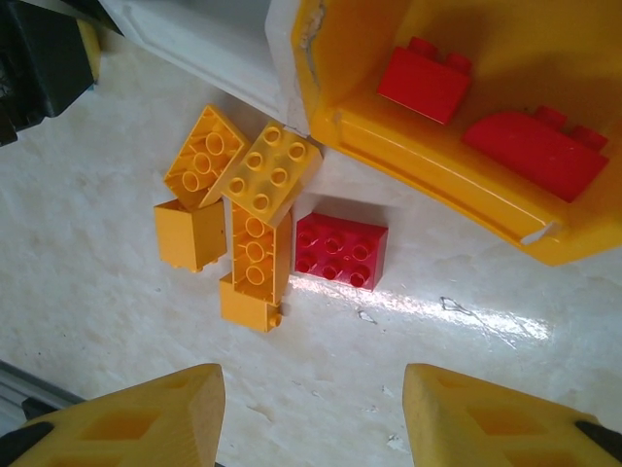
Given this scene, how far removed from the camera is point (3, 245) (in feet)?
1.342

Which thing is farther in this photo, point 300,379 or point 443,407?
point 300,379

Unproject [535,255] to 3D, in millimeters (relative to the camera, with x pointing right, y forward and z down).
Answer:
(90, 152, 7)

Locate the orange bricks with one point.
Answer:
[243,214]

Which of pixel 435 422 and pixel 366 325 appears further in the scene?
pixel 366 325

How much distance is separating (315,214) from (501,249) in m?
0.102

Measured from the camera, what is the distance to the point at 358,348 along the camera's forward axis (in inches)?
9.77

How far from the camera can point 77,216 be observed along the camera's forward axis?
1.096 ft

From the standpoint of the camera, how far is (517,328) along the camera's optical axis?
0.654 ft

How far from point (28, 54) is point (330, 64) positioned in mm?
172

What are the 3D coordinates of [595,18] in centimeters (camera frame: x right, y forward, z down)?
(10.9, 14.6, -8.4)

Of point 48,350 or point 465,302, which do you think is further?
point 48,350

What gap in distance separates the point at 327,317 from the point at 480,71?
16.4 centimetres

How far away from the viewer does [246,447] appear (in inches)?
13.19

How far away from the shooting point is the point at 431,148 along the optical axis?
0.151 metres

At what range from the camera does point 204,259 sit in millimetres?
250

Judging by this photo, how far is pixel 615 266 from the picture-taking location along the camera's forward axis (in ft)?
0.561

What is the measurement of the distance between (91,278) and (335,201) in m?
0.263
